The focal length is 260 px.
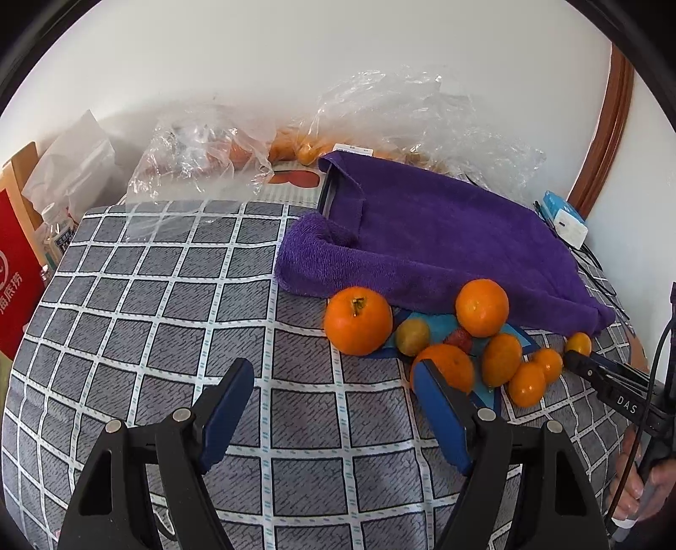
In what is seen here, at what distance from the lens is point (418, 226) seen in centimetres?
26.2

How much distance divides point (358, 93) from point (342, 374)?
38.2cm

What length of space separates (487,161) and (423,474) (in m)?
0.468

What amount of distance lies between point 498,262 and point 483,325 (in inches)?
5.55

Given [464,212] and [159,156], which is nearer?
[159,156]

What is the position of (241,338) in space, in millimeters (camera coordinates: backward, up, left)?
(-152, -27, 57)

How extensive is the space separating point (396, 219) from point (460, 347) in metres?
0.159

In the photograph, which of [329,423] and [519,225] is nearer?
[329,423]

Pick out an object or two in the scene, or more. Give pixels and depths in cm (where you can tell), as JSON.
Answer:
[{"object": "purple towel", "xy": [438, 236], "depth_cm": 25.6}, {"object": "red bag", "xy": [16, 275]}, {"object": "large orange", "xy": [359, 320], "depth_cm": 14.2}, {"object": "lone orange", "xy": [578, 343]}]

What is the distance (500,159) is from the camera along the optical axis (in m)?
0.347

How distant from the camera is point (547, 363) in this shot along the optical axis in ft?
0.484

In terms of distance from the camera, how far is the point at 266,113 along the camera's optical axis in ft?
1.167

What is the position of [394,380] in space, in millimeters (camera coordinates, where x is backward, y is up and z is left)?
(-149, -53, -37)

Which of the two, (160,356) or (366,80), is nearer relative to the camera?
(160,356)

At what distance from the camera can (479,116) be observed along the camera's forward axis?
1.118 ft

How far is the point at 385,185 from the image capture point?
0.995ft

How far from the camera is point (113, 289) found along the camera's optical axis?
0.157m

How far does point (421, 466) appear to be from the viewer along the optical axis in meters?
0.112
